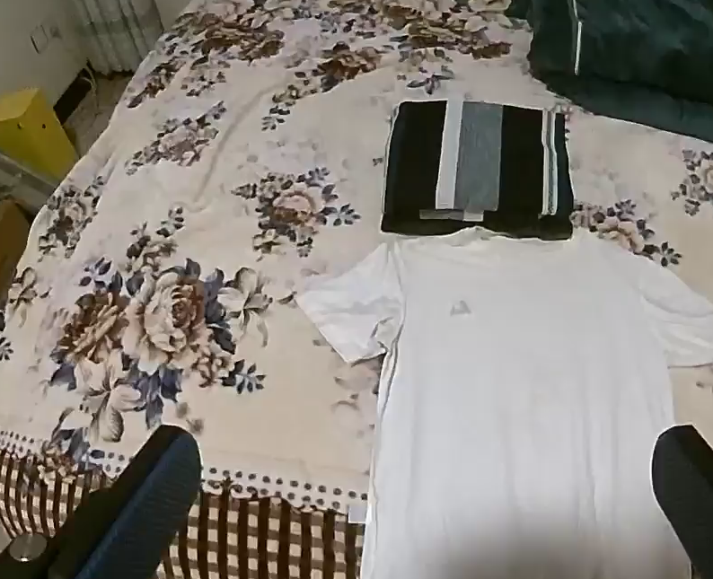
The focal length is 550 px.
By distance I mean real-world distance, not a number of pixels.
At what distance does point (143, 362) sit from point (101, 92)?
5.957ft

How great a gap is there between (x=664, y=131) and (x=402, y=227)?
609 mm

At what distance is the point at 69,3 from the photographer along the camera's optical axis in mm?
1828

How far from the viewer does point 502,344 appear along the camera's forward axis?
2.485 ft

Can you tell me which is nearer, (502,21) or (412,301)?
(412,301)

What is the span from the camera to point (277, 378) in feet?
2.53

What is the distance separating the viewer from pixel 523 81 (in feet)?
3.57

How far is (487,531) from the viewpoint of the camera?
611mm

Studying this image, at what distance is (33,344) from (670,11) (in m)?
1.42

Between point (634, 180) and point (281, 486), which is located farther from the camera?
point (634, 180)

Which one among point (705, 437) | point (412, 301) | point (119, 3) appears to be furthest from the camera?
point (119, 3)

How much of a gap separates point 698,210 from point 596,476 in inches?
22.25

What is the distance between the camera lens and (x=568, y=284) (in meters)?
0.80

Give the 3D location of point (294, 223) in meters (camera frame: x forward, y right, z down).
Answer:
(0.931, -0.108, -0.113)

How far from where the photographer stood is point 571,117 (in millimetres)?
1018

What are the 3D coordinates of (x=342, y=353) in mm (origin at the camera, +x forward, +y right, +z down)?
(780, -21, 91)

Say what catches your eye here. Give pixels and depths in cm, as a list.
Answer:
- dark green folded blanket (708, 37): 87.4 cm
- white T-shirt (528, 414): 69.1 cm
- flowered bed cover (169, 234): 94.0 cm

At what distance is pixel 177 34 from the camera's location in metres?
1.36
